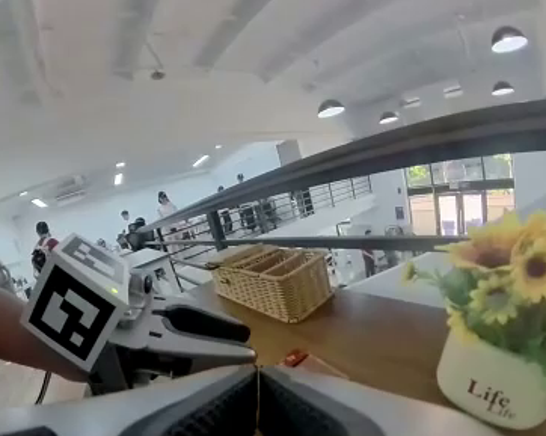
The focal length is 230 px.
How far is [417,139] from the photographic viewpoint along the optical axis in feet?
1.250

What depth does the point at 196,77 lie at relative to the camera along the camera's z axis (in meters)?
4.076

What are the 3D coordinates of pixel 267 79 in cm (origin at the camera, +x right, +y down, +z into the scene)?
(-8.9, -322.9, 500.0)

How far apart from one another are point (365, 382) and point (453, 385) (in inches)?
3.71

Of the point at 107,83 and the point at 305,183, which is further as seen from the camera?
the point at 107,83

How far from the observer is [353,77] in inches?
201.45

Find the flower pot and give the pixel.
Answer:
(499, 386)

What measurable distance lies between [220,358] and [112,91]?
461.7 centimetres

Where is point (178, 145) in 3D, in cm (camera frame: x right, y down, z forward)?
(-168.9, -136.0, 393.6)

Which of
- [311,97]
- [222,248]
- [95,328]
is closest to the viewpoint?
[95,328]

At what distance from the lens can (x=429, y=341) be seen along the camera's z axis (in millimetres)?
237

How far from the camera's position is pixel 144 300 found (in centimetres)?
17.6

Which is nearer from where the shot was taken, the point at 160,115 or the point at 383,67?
the point at 160,115

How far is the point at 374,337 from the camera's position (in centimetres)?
27.8

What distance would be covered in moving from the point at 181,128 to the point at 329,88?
13.300 ft

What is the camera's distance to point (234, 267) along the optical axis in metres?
0.466

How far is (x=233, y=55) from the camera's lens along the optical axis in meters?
3.931

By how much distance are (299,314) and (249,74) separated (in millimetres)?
5510
